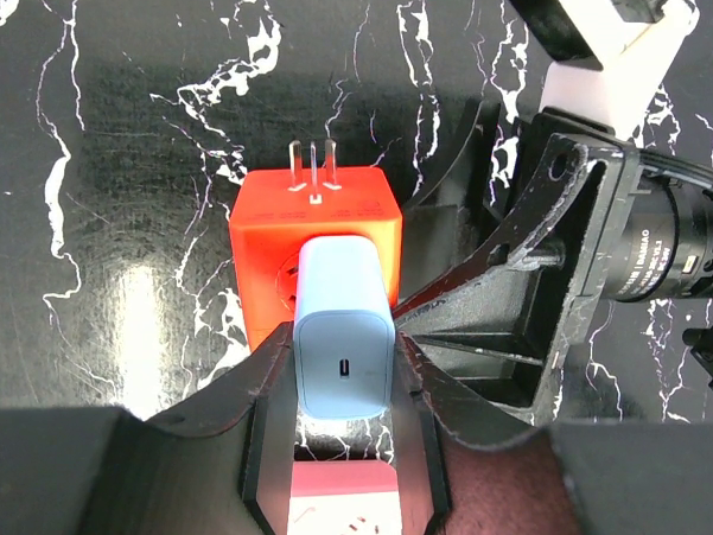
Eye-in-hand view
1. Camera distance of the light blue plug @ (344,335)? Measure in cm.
12.3cm, roughly.
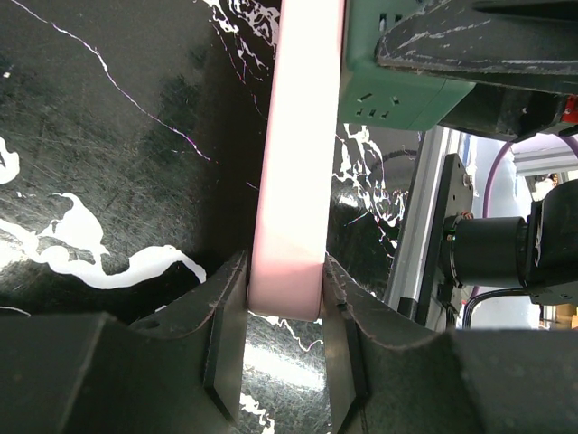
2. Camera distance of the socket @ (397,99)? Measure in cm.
15.7cm, roughly.
